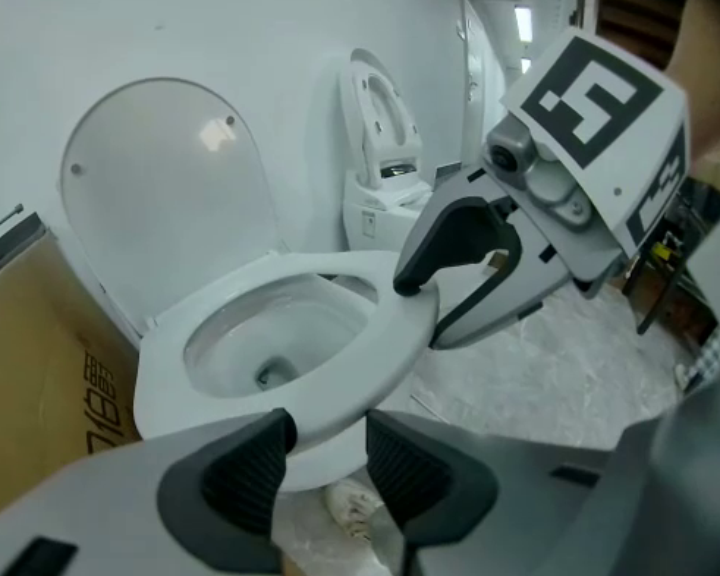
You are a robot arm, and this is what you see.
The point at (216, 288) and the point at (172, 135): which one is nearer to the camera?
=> point at (172, 135)
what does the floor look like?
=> pale grey with a marbled look
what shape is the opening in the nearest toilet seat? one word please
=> oval
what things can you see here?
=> there are two white toilets, a cardboard box, gripper jaws, a black and white square marker and part of a shoe.
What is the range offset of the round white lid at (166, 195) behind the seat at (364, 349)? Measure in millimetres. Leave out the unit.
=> 140
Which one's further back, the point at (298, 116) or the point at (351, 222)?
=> point at (351, 222)
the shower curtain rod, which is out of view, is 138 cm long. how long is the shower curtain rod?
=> the shower curtain rod is 138 cm long.
